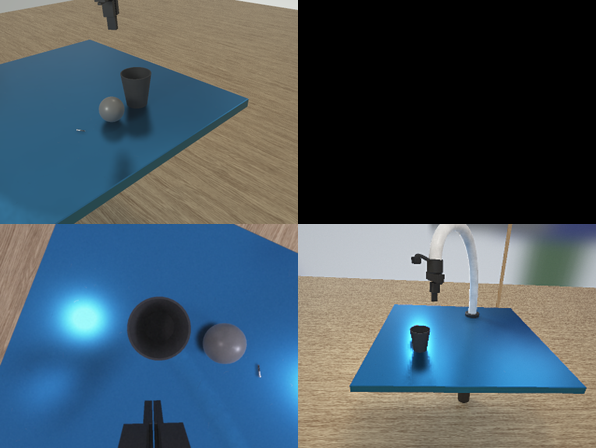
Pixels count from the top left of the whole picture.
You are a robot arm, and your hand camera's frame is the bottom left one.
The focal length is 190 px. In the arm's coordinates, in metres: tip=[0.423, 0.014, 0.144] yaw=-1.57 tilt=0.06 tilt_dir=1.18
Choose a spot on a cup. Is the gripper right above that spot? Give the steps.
Cup: pixel (159, 328)
Going straight down, the gripper lands at: (157, 359)
Offset right in the image ≈ 0.004 m
Offset up in the image ≈ 0.057 m
Image right, in the arm's axes = (cos(yaw), sin(yaw)) = (cos(-1.57), sin(-1.57)) = (0.001, -1.000)
Image up, in the arm's axes = (-sin(yaw), cos(yaw)) = (1.000, 0.001)
Move = offset right × image right + offset up × image up = 0.004 × (0.001, -1.000) + 0.057 × (1.000, 0.001) = (0.057, -0.004) m
Goal = tip + move = (0.423, 0.014) + (0.057, -0.004) = (0.480, 0.010) m
Length of the move = √(0.057² + (-0.004)²) = 0.057 m
Lined up (within 0.02 m)? 0.057 ≥ 0.02, so no
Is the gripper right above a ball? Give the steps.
Ball: pixel (225, 343)
Going straight down, the gripper lands at: (157, 359)
Offset right in the image ≈ 0.101 m
Offset up in the image ≈ 0.035 m
Image right, in the arm's axes = (cos(yaw), sin(yaw)) = (cos(-1.57), sin(-1.57)) = (0.001, -1.000)
Image up, in the arm's axes = (-sin(yaw), cos(yaw)) = (1.000, 0.001)
Move = offset right × image right + offset up × image up = 0.101 × (0.001, -1.000) + 0.035 × (1.000, 0.001) = (0.035, -0.101) m
Goal = tip + move = (0.423, 0.014) + (0.035, -0.101) = (0.458, -0.087) m
Length of the move = √(0.035² + (-0.101)²) = 0.107 m
Lined up (within 0.02 m)? 0.107 ≥ 0.02, so no
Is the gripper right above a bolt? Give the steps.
Bolt: pixel (259, 371)
Going straight down, the gripper lands at: (157, 359)
Offset right in the image ≈ 0.182 m
Offset up in the image ≈ -0.023 m
Image right, in the arm's axes = (cos(yaw), sin(yaw)) = (cos(-1.57), sin(-1.57)) = (0.001, -1.000)
Image up, in the arm's axes = (-sin(yaw), cos(yaw)) = (1.000, 0.001)
Move = offset right × image right + offset up × image up = 0.182 × (0.001, -1.000) + (-0.023) × (1.000, 0.001) = (-0.023, -0.182) m
Goal = tip + move = (0.423, 0.014) + (-0.023, -0.182) = (0.400, -0.168) m
Length of the move = √((-0.023)² + (-0.182)²) = 0.183 m
Lined up (within 0.02 m)? 0.183 ≥ 0.02, so no
